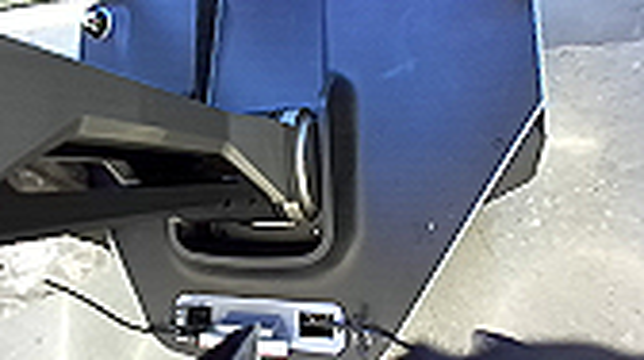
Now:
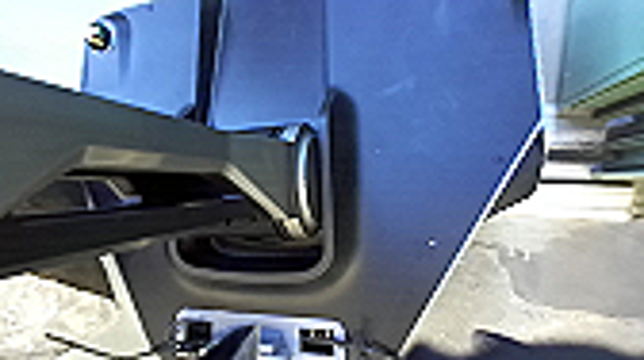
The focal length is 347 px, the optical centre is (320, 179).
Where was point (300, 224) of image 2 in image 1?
[300, 209]
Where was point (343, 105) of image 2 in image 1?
[342, 88]
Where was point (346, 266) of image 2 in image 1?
[346, 250]
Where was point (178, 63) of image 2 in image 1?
[176, 48]
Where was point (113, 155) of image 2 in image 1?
[108, 128]
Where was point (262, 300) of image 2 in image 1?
[261, 284]
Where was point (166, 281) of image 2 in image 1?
[166, 266]
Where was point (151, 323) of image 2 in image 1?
[151, 307]
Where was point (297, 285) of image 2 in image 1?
[295, 269]
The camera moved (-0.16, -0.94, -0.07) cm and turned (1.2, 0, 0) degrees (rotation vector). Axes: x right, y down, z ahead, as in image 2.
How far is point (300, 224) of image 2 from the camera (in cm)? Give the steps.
Match in image 1: (300, 209)
Lens distortion: small
Without the rotation = (300, 209) rotated by (-1.2, 0, 0) degrees = (300, 216)
Disparity in y = 216 - 224 = -8 px, too small to triangulate
Estimated depth ≈ 34.3 cm
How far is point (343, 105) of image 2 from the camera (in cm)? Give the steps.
Match in image 1: (342, 88)
Lens distortion: small
Without the rotation = (342, 88) rotated by (-1.2, 0, 0) degrees = (342, 96)
Disparity in y = 96 - 105 = -9 px, too small to triangulate
Estimated depth ≈ 41.5 cm
